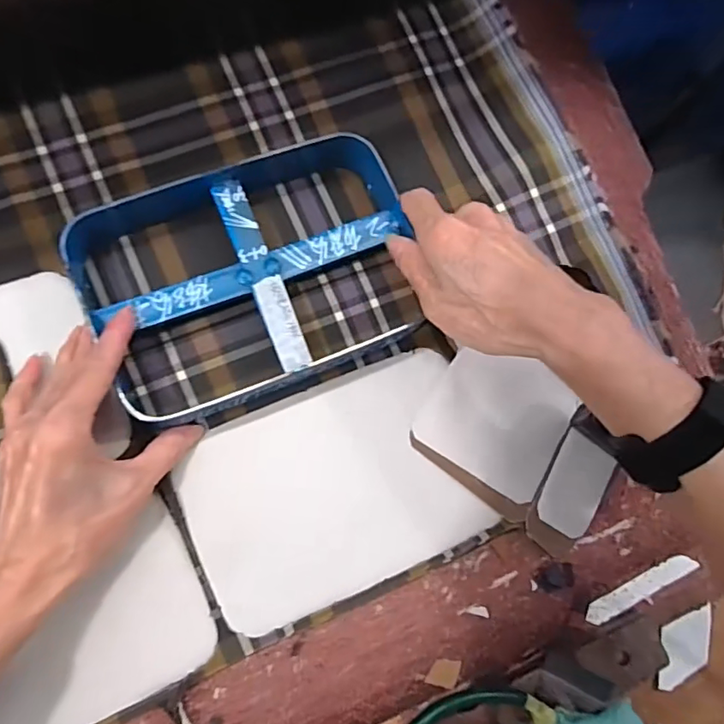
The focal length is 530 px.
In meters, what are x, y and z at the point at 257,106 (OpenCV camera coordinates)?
(-0.074, -0.177, 0.389)

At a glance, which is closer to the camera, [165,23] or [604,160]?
[165,23]

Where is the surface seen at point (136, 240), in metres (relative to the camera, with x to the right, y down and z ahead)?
(-0.151, -0.080, 0.356)

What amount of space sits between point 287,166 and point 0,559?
0.30m

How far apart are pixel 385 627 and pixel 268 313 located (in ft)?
0.70

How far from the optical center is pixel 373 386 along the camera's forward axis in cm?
35.6

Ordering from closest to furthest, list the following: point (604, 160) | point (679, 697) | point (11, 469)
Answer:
1. point (11, 469)
2. point (679, 697)
3. point (604, 160)

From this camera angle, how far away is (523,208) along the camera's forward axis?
39.0 centimetres

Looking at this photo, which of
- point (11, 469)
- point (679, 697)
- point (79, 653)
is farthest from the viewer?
point (679, 697)

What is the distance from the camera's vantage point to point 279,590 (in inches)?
12.48

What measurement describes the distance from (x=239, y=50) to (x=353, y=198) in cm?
13.5

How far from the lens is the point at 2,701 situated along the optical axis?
0.28m

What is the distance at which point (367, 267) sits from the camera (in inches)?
14.74

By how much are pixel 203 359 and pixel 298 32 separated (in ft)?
0.82

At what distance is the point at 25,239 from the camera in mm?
344

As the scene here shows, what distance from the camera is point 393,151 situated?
1.300 ft

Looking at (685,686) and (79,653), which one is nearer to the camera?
(79,653)

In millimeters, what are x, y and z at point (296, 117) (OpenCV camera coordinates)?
(-48, -171, 392)

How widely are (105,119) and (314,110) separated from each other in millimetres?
143

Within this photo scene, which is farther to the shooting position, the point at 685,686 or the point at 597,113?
the point at 597,113

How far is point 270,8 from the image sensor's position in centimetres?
40.3

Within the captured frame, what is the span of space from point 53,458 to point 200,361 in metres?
0.11

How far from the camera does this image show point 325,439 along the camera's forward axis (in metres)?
0.35
